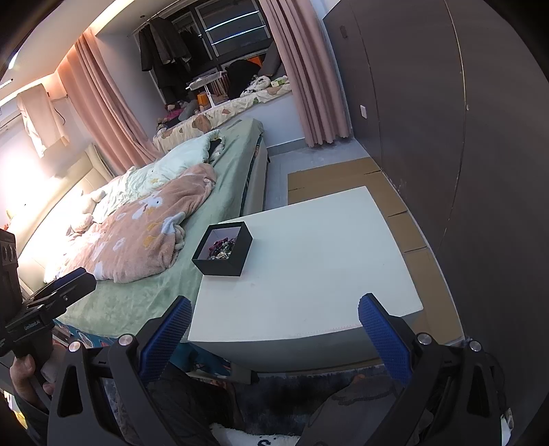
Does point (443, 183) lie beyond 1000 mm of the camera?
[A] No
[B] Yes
A
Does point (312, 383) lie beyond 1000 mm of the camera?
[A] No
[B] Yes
A
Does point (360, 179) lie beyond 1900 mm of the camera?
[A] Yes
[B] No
B
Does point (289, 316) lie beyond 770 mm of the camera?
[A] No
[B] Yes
A
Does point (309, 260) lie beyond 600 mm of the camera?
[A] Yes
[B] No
B
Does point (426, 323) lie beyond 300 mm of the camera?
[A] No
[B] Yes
B
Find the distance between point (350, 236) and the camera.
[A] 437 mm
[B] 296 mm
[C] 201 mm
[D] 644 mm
A
